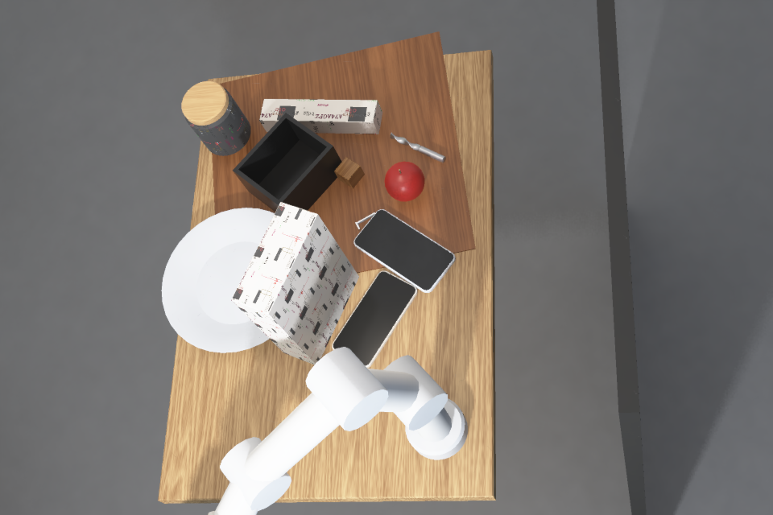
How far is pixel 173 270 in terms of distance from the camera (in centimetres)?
172.8

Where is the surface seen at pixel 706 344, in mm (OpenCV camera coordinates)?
(649, 176, 2163)

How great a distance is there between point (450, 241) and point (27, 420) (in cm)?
128.4

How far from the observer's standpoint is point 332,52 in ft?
8.76

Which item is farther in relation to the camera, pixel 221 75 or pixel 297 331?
pixel 221 75

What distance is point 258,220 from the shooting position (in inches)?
68.15

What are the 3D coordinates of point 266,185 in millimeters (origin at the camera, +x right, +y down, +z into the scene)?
(-200, -120, 1770)

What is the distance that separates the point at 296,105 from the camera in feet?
5.83

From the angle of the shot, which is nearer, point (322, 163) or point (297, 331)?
point (297, 331)

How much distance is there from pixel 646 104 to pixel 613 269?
1413 millimetres

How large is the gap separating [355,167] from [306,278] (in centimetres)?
28.6

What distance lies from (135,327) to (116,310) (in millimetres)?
72

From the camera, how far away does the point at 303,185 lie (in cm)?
168.5

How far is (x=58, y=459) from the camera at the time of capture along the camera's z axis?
7.857 ft

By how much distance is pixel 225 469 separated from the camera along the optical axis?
1.40 metres

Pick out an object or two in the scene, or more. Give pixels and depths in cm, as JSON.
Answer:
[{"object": "bin", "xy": [287, 164], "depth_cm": 177.7}, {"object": "box", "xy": [325, 114], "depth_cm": 175.5}]

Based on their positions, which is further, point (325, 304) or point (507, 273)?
point (507, 273)

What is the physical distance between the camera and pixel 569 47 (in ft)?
8.26
